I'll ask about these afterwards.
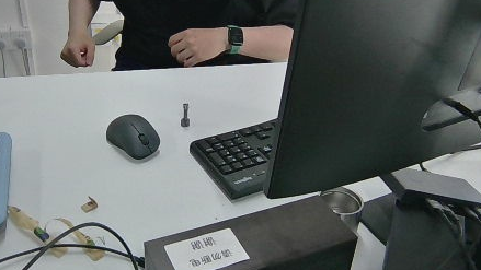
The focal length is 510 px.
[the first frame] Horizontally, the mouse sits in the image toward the left.
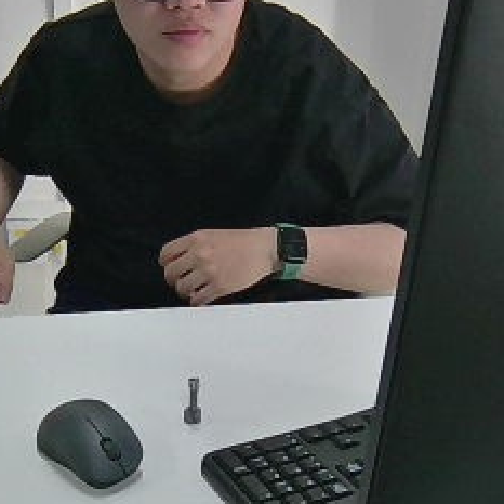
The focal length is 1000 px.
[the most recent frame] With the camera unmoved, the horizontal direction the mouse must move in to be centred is right.
